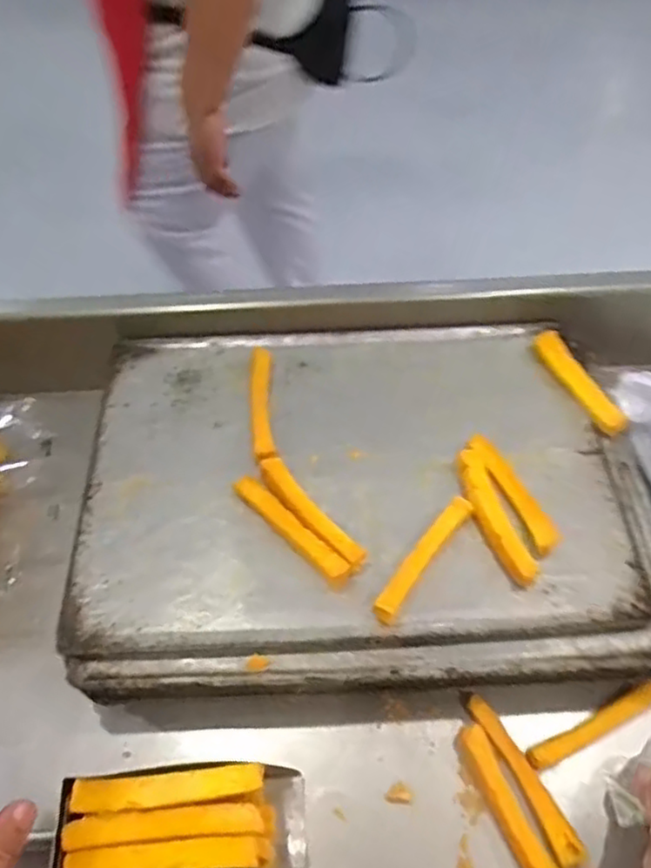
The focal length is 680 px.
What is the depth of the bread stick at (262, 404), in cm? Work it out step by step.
Edge pixels: (258, 347), (264, 458)
Actual size ≈ 10.3 cm
Size in the image = √((264 − 258)² + (458 − 347)²) = 111 px
Depth = focal length × actual size ÷ size in the image = 680 × 10.3 ÷ 111 = 63.1 cm
